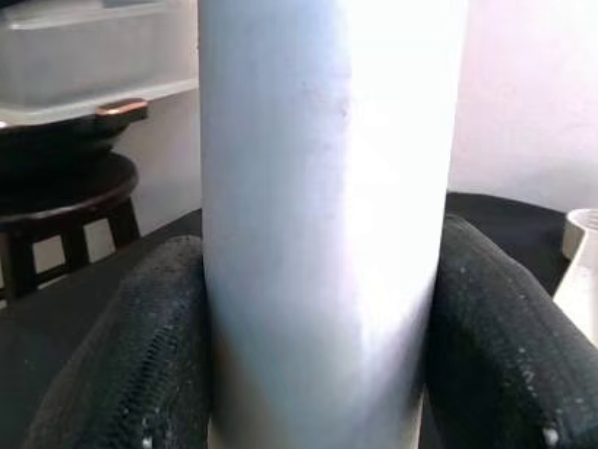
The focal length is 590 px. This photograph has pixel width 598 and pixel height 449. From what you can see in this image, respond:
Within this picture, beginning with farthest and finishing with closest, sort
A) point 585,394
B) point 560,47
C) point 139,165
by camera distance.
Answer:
point 139,165 → point 560,47 → point 585,394

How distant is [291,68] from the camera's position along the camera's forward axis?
2.55 inches

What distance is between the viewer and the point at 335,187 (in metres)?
0.067

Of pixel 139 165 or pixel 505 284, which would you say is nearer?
pixel 505 284

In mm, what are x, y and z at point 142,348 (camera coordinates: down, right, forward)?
(14, -18, 67)

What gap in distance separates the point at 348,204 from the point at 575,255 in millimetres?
532

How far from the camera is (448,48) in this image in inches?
2.77

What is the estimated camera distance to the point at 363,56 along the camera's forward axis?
0.064 metres

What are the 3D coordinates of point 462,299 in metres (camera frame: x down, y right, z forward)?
(0.009, 0.020, 0.075)

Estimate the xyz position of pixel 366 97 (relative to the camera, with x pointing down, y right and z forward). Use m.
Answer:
(-0.014, 0.007, 0.065)

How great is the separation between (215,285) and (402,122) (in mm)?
32

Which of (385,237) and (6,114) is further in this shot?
(6,114)

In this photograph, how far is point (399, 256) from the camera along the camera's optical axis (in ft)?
0.236

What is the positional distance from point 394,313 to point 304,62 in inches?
1.28

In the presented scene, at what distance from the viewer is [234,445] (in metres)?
0.084

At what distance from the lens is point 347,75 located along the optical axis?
0.064 metres

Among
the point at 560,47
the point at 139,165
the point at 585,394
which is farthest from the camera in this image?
the point at 139,165

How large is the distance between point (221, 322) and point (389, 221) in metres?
0.026

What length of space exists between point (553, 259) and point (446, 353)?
0.534 metres

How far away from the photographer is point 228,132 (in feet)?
0.233

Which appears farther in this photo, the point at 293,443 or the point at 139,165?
the point at 139,165

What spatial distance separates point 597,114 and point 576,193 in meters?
0.083

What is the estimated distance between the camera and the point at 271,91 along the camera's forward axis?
6.6 cm
